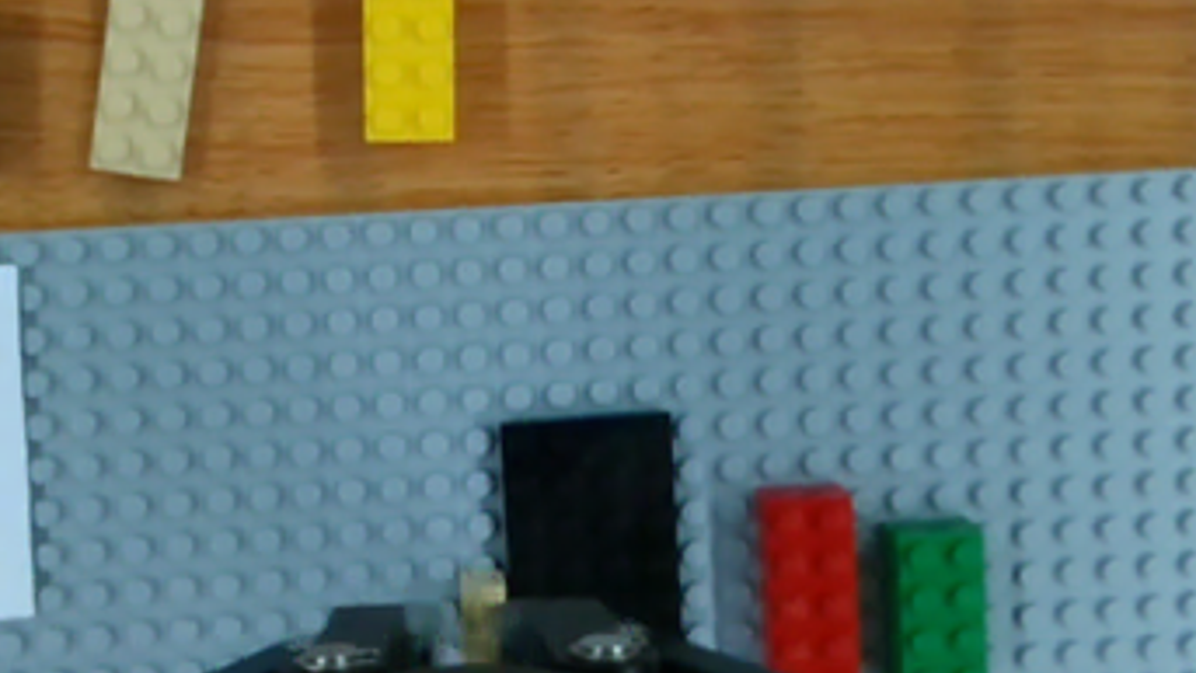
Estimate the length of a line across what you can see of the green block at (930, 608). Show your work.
Actual size ≈ 1.7 cm
Edge pixels: (886, 610), (983, 607)
Size in pixels = √((983 − 886)² + (610 − 607)²) = 97 px
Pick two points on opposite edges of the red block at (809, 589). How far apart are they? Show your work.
Actual size ≈ 1.8 cm
Edge pixels: (760, 593), (861, 586)
Size in pixels = √((861 − 760)² + (593 − 586)²) = 101 px
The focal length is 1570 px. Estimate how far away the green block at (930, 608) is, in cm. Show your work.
Depth = focal length × actual size / size in pixels = 1570 × 1.7 / 97 = 27.5 cm
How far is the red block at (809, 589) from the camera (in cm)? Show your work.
Depth = focal length × actual size / size in pixels = 1570 × 1.8 / 101 = 28.0 cm
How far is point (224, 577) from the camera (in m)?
0.291
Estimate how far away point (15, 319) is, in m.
0.285
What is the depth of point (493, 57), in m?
0.288
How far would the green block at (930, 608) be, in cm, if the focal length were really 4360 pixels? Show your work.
Depth = focal length × actual size / size in pixels = 4360 × 1.7 / 97 = 76.4 cm
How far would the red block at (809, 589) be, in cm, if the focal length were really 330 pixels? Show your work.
Depth = focal length × actual size / size in pixels = 330 × 1.8 / 101 = 5.9 cm
